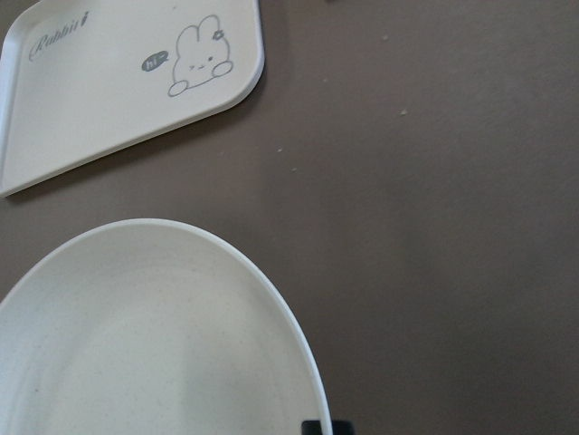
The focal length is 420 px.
Please determine how far apart the surface at <547, 53> and the surface at <469, 135> are. (Unit: m)
About 0.06 m.
Please determine how far apart the surface at <432, 69> and the surface at <478, 420> are. (Unit: m)
About 0.18 m.
Please determine how far apart the surface at <340, 145> and the surface at <387, 200> are. (Unit: m)
About 0.05 m.
What's the distance from my viewpoint to the surface at <340, 145>? (Unit: m)
About 0.25 m.
Does the surface at <469, 135> sit beyond the 0.5 m mark from the camera?
No.
Let me know how far beyond the surface at <478, 420> the surface at <387, 200> sits along the viewing direction. (Unit: m)
About 0.05 m.
Along the viewing direction, how far away is the surface at <432, 69>? (Unit: m)
About 0.24 m.
